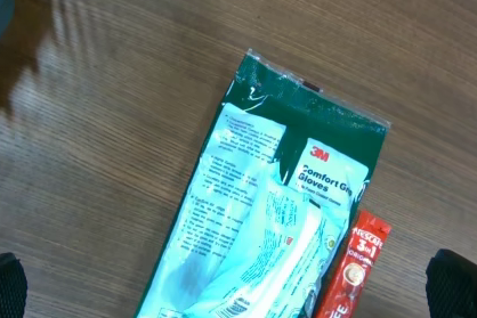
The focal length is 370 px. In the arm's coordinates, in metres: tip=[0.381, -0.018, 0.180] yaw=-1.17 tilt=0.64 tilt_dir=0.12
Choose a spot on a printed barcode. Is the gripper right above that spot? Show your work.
Printed barcode: at (237, 308)
Spot straight below the gripper: (184, 226)
Gap right in the image ≈ 0.034 m
Gap up in the image ≈ -0.051 m
Image right, in the arm's axes = (cos(yaw), sin(yaw)) = (cos(-1.17), sin(-1.17)) = (0.390, -0.921)
Image up, in the arm's axes = (-sin(yaw), cos(yaw)) = (0.921, 0.390)
Move = gap right * image right + gap up * image up = 0.034 * (0.390, -0.921) + (-0.051) * (0.921, 0.390) = (-0.034, -0.051) m
Goal = tip + move = (0.381, -0.018) + (-0.034, -0.051) = (0.347, -0.069) m
Distance to move = sqrt((-0.034)^2 + (-0.051)^2) = 0.061 m
Lined up (within 0.02 m)? 0.061 >= 0.02, so no
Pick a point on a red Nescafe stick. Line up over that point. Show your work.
Red Nescafe stick: at (372, 229)
Spot straight below the gripper: (184, 226)
Gap right in the image ≈ 0.154 m
Gap up in the image ≈ -0.005 m
Image right, in the arm's axes = (cos(yaw), sin(yaw)) = (cos(-1.17), sin(-1.17)) = (0.390, -0.921)
Image up, in the arm's axes = (-sin(yaw), cos(yaw)) = (0.921, 0.390)
Move = gap right * image right + gap up * image up = 0.154 * (0.390, -0.921) + (-0.005) * (0.921, 0.390) = (0.055, -0.144) m
Goal = tip + move = (0.381, -0.018) + (0.055, -0.144) = (0.436, -0.162) m
Distance to move = sqrt(0.055^2 + (-0.144)^2) = 0.154 m
Lined up before the move (within 0.02 m)? 0.154 >= 0.02, so no
